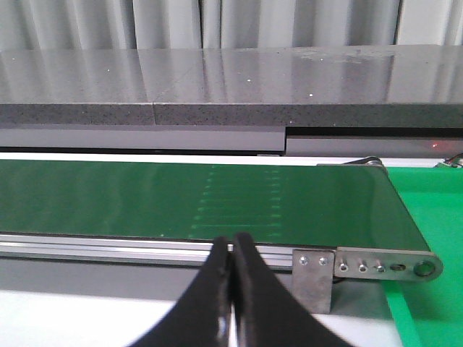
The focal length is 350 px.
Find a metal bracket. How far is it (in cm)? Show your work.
Pixel: (312, 264)
Endpoints: (292, 281), (332, 281)
Size in the image = 332 - 292 = 40 px
Real size: about 3.2 cm
Depth = focal length * real size / size in the image = 350 * 3.2 / 40 = 28.0 cm
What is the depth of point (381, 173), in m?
0.39
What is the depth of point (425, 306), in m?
0.31
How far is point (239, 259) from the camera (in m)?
0.10
